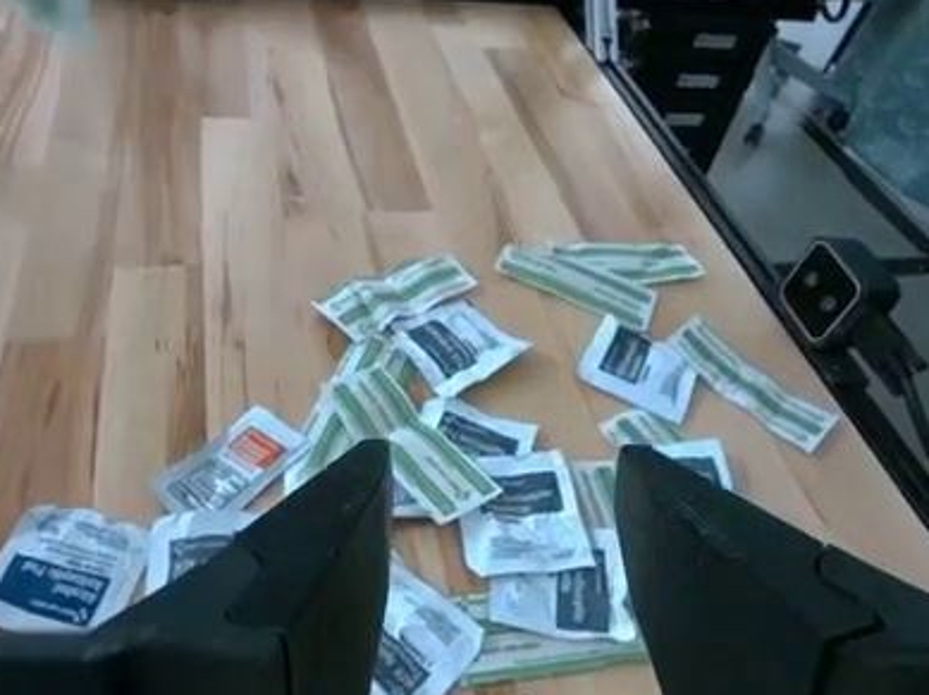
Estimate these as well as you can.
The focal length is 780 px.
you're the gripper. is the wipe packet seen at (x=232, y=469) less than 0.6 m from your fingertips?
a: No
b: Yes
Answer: b
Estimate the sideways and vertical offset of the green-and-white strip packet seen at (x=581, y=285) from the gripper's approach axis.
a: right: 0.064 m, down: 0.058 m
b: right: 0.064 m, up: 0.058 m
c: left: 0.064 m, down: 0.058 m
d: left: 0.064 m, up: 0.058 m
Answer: a
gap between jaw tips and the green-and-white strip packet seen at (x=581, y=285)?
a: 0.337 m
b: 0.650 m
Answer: a
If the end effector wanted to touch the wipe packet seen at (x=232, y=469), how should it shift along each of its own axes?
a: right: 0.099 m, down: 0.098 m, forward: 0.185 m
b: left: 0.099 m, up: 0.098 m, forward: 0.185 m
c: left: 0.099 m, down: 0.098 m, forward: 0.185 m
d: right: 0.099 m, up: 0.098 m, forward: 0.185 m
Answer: c
